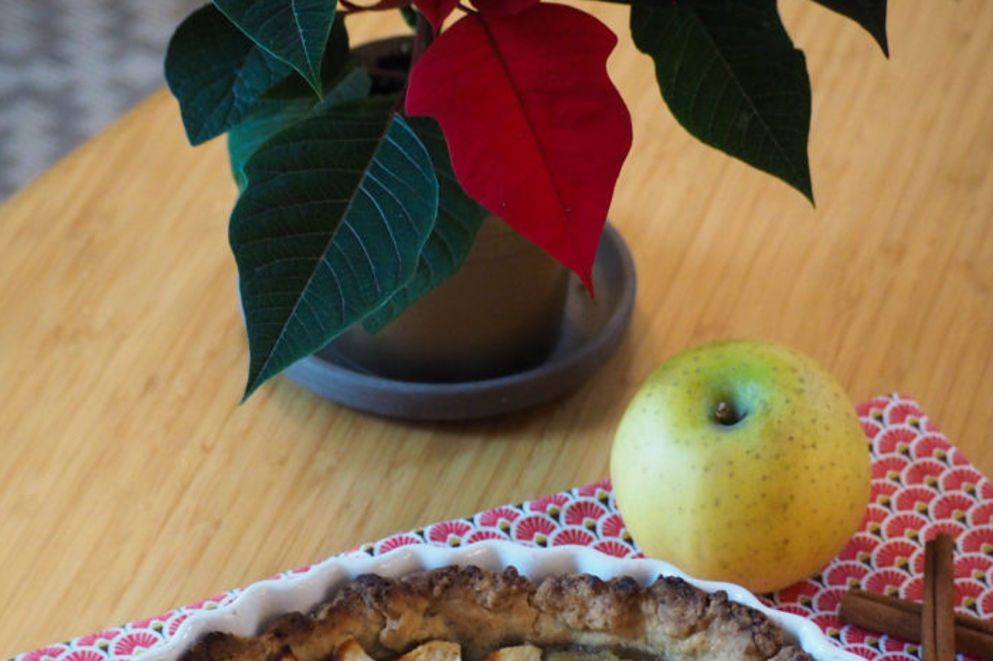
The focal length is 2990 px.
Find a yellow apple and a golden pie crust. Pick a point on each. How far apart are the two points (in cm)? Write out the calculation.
Yellow apple: pixel (740, 462), depth: about 100.7 cm
Golden pie crust: pixel (563, 640), depth: about 96.3 cm
Offset across the image: about 8.4 cm
Depth offset = 100.7 - 96.3 = 4.4 cm
Distance = sqrt(offset across the image^2 + depth offset^2) = sqrt(8.4^2 + 4.4^2) = 9.5 cm
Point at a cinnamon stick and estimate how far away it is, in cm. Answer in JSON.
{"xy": [911, 627], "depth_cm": 102.2}
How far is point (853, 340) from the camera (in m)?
1.15
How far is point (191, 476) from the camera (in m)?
1.09
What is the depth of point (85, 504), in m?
1.07
